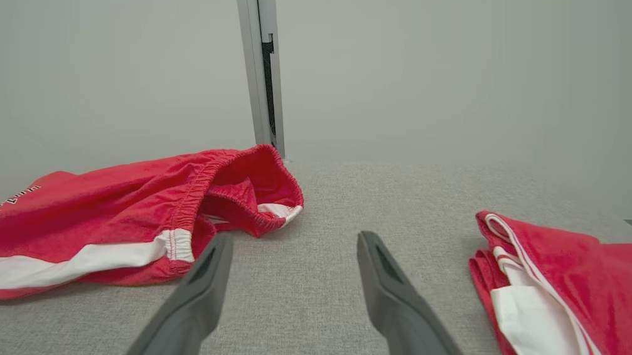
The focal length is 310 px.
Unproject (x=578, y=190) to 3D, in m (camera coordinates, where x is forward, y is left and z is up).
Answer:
(0.377, -0.305, -0.016)

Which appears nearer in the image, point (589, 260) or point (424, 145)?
point (589, 260)

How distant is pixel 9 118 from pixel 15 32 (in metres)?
0.202

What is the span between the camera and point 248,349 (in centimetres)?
17.3

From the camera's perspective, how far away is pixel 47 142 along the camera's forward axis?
690 millimetres

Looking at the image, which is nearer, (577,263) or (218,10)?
(577,263)

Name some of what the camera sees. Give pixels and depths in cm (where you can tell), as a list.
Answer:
- garment (96, 221)
- red cloth (579, 302): 18.3 cm

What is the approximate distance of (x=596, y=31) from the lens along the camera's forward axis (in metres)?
0.631

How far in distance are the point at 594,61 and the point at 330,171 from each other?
623 mm

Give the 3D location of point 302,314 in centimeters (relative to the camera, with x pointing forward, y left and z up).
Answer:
(19.6, 0.9, -9.1)

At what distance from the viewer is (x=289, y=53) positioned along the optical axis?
2.122 feet

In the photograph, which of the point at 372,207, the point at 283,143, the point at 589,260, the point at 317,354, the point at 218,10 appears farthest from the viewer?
the point at 283,143

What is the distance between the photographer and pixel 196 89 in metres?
0.658

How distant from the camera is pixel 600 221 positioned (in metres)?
0.314

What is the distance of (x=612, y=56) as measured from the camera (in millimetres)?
651

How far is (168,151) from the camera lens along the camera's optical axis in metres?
0.711

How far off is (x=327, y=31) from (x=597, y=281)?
576mm

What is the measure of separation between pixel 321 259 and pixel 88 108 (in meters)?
0.697
